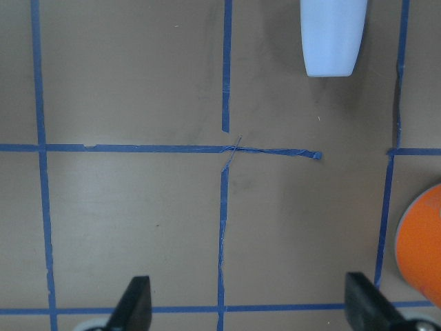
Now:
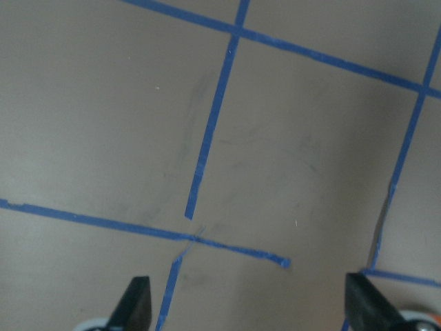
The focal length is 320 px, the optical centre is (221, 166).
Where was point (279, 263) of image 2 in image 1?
[312, 157]
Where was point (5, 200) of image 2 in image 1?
[82, 144]
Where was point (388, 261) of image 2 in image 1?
[412, 138]
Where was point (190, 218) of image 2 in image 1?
[227, 131]
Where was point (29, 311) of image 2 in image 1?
[117, 232]
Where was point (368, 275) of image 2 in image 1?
[395, 155]
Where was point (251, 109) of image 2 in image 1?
[258, 27]
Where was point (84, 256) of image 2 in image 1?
[150, 179]
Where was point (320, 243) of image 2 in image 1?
[344, 132]
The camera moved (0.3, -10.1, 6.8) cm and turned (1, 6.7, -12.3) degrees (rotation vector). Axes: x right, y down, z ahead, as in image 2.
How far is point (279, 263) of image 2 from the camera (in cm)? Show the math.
Same point in image 1: (312, 157)
Lens distortion: small
Without the rotation = (312, 157) rotated by (-1, -6.7, 12.3) degrees = (272, 178)
Shift in y = 178 - 263 = -85 px
Pixels from centre = 178 - 166 = 12 px
Depth = (focal length * move down - pixels from centre * move ahead) / shift = (320 * (-10.1) - 12 * 6.8) / (-85) = (-3232 - 81.6) / (-85) = -3313.6 / (-85) = 39.0 cm
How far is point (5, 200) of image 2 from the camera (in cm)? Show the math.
Same point in image 1: (82, 144)
Lens distortion: small
Without the rotation = (82, 144) rotated by (-1, -6.7, 12.3) degrees = (43, 114)
Shift in y = 114 - 200 = -86 px
Pixels from centre = 114 - 166 = -52 px
Depth = (focal length * move down - pixels from centre * move ahead) / shift = (320 * (-10.1) - (-52) * 6.8) / (-86) = (-3232 - (-353.6)) / (-86) = -2878.4 / (-86) = 33.5 cm
